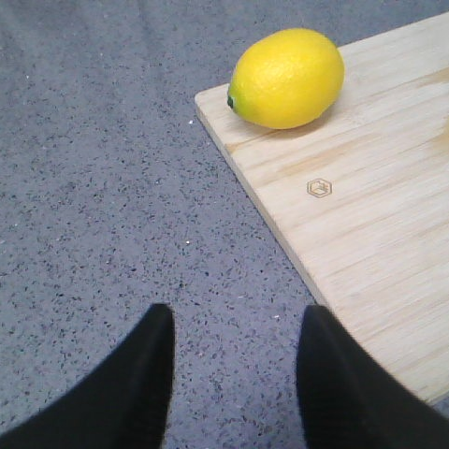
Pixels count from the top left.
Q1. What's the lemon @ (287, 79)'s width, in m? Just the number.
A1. 0.073

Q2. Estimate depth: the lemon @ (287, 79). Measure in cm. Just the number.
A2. 29.9

